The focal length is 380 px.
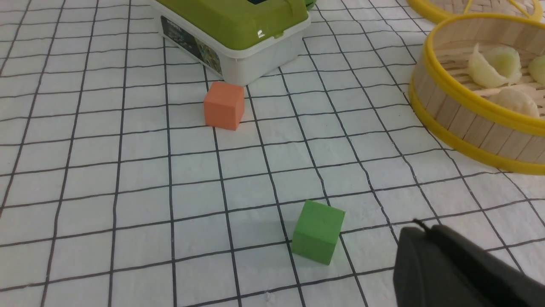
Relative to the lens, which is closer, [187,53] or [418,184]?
[418,184]

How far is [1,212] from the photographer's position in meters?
0.339

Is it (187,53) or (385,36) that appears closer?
(187,53)

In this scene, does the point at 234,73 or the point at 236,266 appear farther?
the point at 234,73

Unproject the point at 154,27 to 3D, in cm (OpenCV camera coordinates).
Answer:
(-17.8, -19.3, 57.0)

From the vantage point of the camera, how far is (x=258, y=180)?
38.5 centimetres

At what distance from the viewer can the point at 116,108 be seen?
443 mm

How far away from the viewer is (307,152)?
1.367ft

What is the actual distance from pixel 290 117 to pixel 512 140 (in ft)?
0.756

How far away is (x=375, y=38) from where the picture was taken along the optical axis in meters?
0.593

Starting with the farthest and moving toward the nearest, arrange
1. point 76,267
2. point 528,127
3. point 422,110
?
point 422,110 > point 528,127 > point 76,267

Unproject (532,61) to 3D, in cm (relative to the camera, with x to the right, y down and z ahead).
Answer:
(33.6, -12.6, 50.3)

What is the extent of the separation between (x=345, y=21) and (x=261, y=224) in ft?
1.348

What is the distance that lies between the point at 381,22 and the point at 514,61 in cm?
22.0

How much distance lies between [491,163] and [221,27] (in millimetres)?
331

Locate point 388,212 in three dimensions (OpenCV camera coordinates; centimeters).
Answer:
(10.9, 5.2, 36.9)

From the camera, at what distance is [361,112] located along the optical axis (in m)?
0.468

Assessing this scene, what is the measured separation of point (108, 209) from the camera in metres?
0.349

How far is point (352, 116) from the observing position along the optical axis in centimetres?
46.2

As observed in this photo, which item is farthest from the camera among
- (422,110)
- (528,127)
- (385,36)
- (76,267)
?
(385,36)

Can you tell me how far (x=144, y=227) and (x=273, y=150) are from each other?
0.152m

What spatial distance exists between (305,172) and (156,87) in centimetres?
21.8

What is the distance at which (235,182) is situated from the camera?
38.0cm
